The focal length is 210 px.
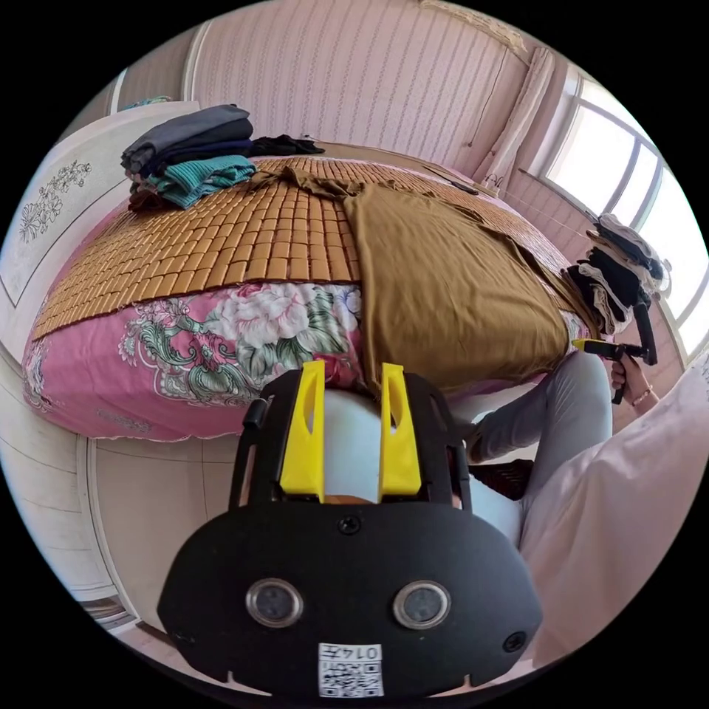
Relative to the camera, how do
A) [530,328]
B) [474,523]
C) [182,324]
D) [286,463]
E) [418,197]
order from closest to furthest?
1. [474,523]
2. [286,463]
3. [182,324]
4. [530,328]
5. [418,197]

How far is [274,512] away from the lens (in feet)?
0.154

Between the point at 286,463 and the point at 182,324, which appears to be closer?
the point at 286,463

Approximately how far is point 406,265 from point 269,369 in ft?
0.734

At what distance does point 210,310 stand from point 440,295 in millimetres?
279

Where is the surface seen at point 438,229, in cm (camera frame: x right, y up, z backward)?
(17.3, 28.4, -37.2)

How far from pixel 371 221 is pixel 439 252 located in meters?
0.133

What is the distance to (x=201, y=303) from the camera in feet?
0.626

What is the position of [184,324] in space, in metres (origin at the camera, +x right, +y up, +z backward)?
(-0.187, 0.041, -0.176)

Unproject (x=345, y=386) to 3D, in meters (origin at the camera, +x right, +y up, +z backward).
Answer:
(-0.013, -0.027, -0.228)

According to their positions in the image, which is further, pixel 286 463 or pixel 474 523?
pixel 286 463

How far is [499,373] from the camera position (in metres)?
0.286

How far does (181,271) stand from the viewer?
0.205 meters

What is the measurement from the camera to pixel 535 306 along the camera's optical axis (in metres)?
0.310

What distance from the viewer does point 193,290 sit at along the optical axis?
7.66 inches

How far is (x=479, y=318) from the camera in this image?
0.256m

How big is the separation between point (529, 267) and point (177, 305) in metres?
0.742

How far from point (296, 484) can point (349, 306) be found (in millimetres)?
191

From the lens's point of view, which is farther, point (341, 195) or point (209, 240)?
point (341, 195)

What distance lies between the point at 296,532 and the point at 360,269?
0.854ft

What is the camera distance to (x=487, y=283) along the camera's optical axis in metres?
0.297

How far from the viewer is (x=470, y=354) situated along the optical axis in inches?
9.84

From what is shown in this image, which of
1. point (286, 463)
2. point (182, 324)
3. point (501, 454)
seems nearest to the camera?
point (286, 463)
